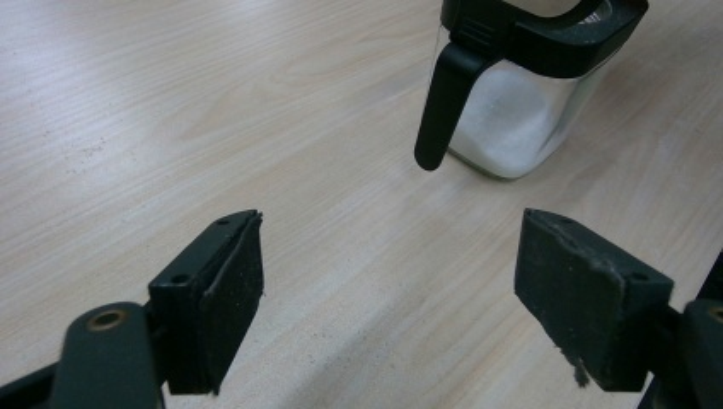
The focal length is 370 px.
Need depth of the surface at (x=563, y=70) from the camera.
147 mm
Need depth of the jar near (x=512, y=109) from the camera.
180 mm
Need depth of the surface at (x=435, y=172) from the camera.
207 mm
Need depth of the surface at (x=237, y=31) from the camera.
294 mm
